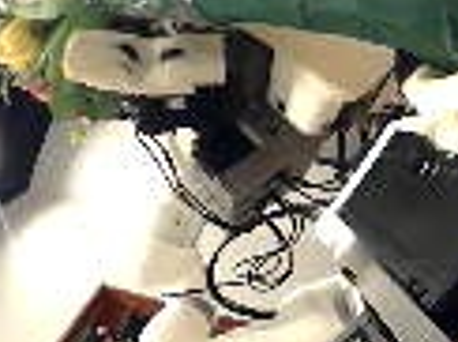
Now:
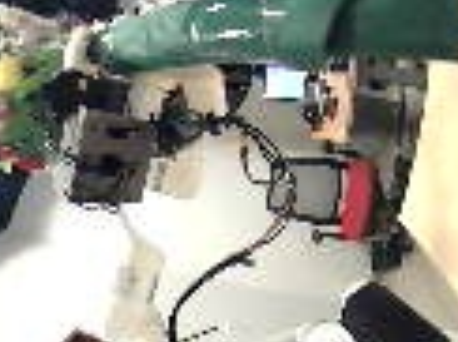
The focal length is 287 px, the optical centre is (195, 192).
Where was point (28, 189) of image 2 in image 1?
[45, 150]
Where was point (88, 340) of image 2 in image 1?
[116, 293]
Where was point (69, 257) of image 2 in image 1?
[92, 213]
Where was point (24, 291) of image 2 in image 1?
[50, 250]
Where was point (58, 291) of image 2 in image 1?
[83, 247]
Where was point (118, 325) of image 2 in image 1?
[142, 285]
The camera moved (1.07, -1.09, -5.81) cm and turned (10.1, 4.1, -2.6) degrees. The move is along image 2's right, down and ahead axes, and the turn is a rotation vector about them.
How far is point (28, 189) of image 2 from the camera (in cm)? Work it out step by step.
Same point in image 1: (45, 150)
Lens distortion: too large to triangulate
Depth ≈ 338.1 cm
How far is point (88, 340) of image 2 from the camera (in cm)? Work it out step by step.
Same point in image 1: (116, 293)
Lens distortion: too large to triangulate
Depth ≈ 178.1 cm
